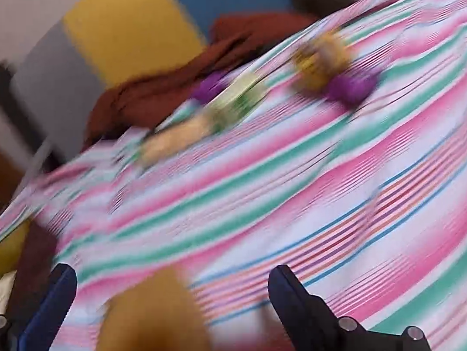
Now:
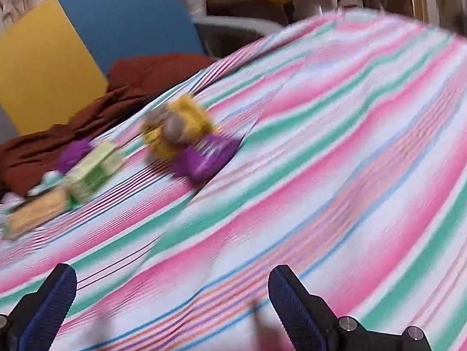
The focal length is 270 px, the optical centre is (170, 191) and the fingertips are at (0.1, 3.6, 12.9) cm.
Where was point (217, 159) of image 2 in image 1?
[365, 87]
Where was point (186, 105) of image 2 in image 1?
[329, 41]
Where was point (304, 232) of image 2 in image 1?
[446, 145]
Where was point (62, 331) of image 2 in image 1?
[236, 243]
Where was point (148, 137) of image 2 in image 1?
[301, 66]
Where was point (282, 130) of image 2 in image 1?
[409, 70]
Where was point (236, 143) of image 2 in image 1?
[374, 77]
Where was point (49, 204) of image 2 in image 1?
[193, 130]
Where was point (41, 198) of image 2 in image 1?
[182, 125]
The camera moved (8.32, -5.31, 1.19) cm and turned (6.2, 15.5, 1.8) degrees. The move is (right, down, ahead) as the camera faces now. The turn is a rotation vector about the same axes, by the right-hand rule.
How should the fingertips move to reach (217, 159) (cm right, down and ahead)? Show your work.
Same point in image 1: (365, 87)
Lens distortion: too large to triangulate
Depth by eye ≈ 22.0 cm
Right of the camera = (x − centre x) × depth / focal length = (217 − 170) × 22.0 / 270 = 3.8 cm
Down from the camera = (y − centre y) × depth / focal length = (159 − 191) × 22.0 / 270 = -2.6 cm
From the fingertips = (right, down, depth) − fingertips = (3.8, -2.6, 22.0) − (0.1, 3.6, 12.9) = (3.7, -6.2, 9.1) cm
Between the fingers? no
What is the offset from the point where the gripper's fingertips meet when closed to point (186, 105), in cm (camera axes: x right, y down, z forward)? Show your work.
Same point in image 1: (329, 41)
Lens distortion: too large to triangulate
Depth by eye ≈ 24.1 cm
Right of the camera ≈ 1.4 cm
Down from the camera ≈ -8.0 cm
From the fingertips = (right, down, depth) − fingertips = (1.4, -8.0, 24.1) − (0.1, 3.6, 12.9) = (1.3, -11.6, 11.2) cm
Between the fingers? no
